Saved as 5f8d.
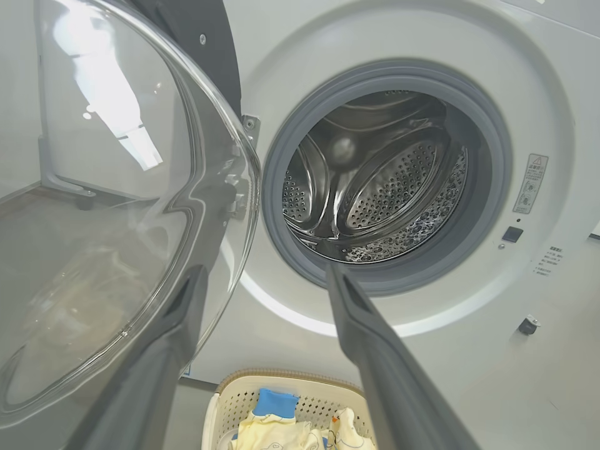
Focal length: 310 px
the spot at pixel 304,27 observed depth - 28 cm
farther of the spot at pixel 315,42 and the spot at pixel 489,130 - the spot at pixel 489,130
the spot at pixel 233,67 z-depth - 25 cm
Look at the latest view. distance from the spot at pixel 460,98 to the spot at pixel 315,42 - 16 cm
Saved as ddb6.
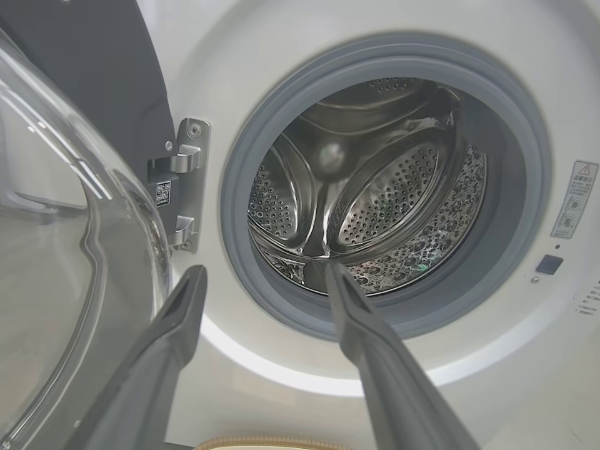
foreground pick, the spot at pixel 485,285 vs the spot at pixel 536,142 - the spot at pixel 536,142
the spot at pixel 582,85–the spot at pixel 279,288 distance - 32 cm
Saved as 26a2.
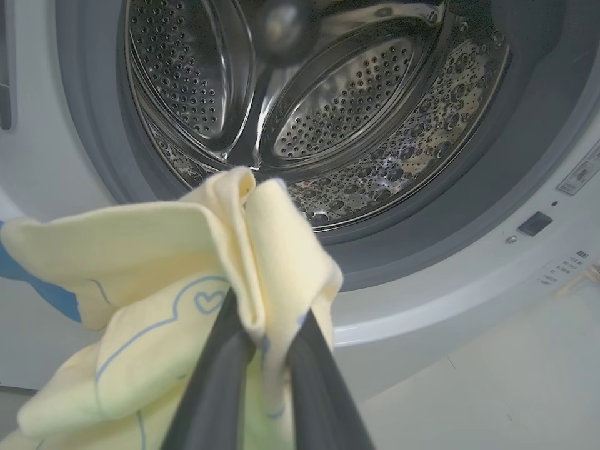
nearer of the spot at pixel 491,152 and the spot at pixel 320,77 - the spot at pixel 491,152
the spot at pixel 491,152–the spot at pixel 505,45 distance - 7 cm
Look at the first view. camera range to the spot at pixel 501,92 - 34 cm
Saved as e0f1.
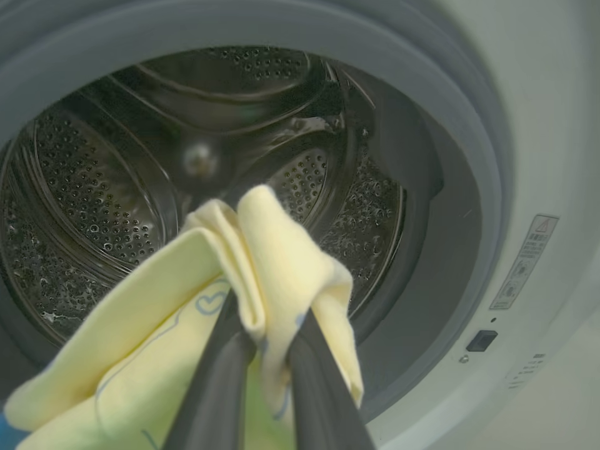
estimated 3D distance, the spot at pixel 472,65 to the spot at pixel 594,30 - 6 cm
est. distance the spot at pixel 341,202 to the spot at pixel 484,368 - 25 cm
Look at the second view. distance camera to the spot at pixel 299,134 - 51 cm
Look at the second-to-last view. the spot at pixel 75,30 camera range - 11 cm
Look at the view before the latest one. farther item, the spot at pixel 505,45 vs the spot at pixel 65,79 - the spot at pixel 505,45
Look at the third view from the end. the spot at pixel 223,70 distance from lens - 21 cm
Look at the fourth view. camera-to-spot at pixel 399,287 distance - 26 cm
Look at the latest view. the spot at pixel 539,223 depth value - 19 cm
